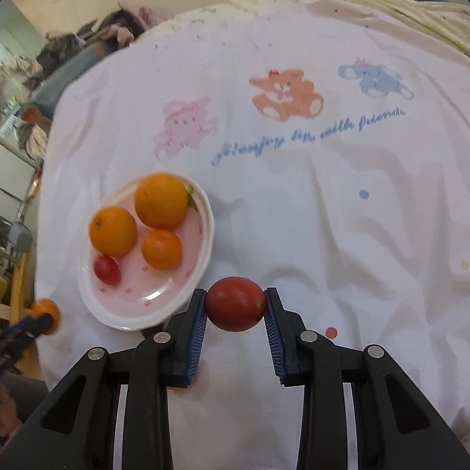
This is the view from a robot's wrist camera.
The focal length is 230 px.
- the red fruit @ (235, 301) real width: 0.030 m
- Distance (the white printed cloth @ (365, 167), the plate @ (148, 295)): 0.274 m
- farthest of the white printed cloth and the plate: the plate
